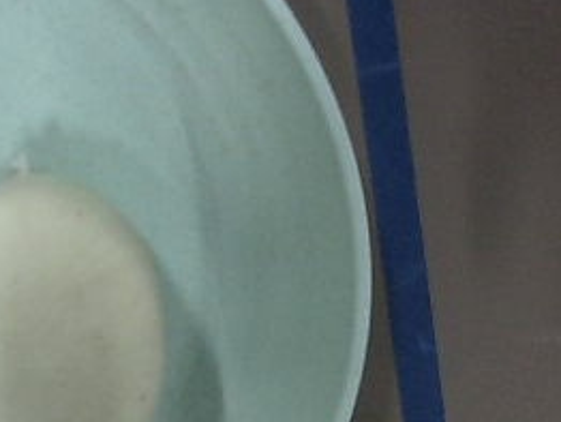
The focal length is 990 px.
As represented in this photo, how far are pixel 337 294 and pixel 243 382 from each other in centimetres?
3.0

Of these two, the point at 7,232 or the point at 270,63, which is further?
the point at 270,63

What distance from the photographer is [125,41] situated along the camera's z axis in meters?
0.21

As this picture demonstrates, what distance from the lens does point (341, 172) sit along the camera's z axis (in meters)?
0.20

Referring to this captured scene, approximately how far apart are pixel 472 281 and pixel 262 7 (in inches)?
3.14

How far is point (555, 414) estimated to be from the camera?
237 millimetres

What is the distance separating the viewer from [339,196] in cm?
20.7

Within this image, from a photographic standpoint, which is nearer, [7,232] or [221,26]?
[7,232]

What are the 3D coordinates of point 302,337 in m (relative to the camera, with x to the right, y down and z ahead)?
(0.005, 0.027, 0.215)

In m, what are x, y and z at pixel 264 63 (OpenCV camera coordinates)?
(-0.003, -0.030, 0.205)

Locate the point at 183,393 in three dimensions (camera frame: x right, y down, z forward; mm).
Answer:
(-22, 41, 222)

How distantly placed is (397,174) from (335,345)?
42 mm

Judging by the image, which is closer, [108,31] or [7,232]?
[7,232]

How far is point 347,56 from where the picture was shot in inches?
8.64

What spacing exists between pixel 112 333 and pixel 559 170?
108 mm

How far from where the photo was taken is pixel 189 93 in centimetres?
21.1

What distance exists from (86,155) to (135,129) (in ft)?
0.04

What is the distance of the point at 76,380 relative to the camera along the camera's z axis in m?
0.19

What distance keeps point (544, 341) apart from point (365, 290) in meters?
0.06

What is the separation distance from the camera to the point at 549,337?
9.22 inches

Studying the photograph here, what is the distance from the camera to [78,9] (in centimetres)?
20.7
